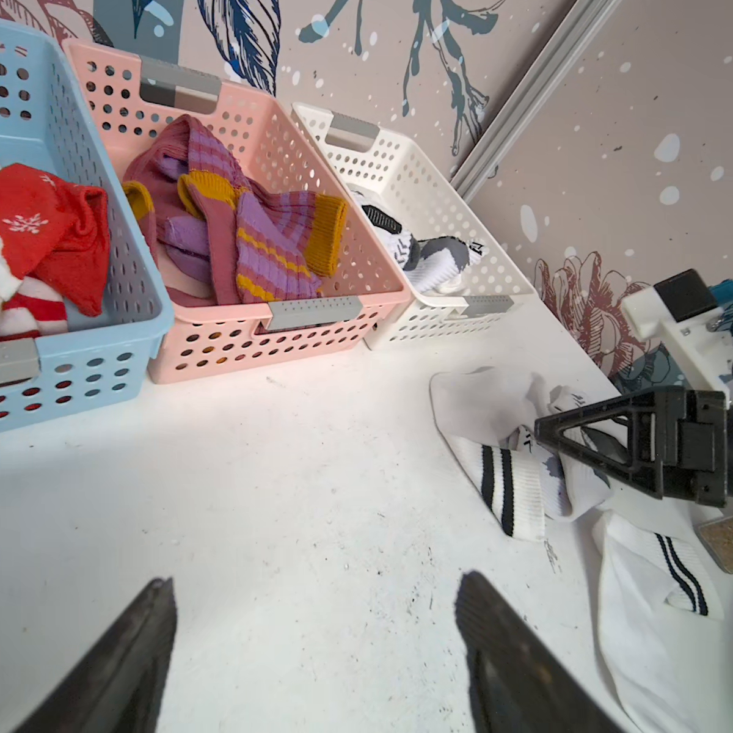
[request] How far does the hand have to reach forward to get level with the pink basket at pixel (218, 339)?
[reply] 185 mm
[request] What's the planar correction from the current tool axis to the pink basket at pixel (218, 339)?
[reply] left by 61 mm and down by 24 mm
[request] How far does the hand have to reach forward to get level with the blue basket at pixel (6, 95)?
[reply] 331 mm
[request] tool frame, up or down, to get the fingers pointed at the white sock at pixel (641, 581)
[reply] down
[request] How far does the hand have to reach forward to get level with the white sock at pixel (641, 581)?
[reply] 184 mm
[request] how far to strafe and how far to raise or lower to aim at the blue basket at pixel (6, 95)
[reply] left by 251 mm and up by 116 mm
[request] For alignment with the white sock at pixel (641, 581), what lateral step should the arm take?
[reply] right by 299 mm
